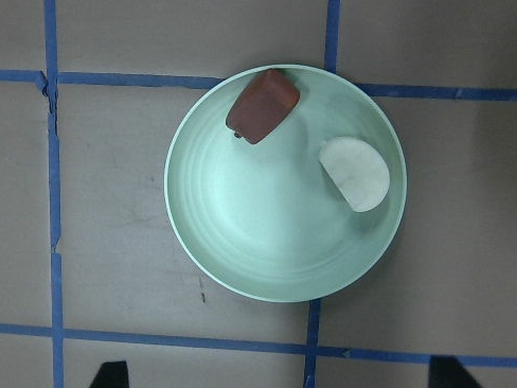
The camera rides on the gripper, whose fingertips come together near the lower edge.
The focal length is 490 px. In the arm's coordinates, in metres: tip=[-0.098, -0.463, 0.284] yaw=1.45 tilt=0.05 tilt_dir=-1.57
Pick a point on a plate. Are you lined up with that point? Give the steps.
Plate: pixel (259, 215)
Where the gripper would land: (270, 224)
Offset right in the image ≈ -0.010 m
Offset up in the image ≈ 0.008 m
Image right, in the arm's axes = (cos(yaw), sin(yaw)) = (cos(1.45), sin(1.45)) = (0.121, 0.993)
Image up, in the arm's axes = (-sin(yaw), cos(yaw)) = (-0.993, 0.121)
Move = offset right × image right + offset up × image up = -0.010 × (0.121, 0.993) + 0.008 × (-0.993, 0.121) = (-0.009, -0.009) m
Target = tip + move = (-0.098, -0.463) + (-0.009, -0.009) = (-0.107, -0.472) m
Length of the move = √((-0.009)² + (-0.009)²) = 0.013 m
Lined up (within 0.02 m)? 0.013 < 0.02, so yes
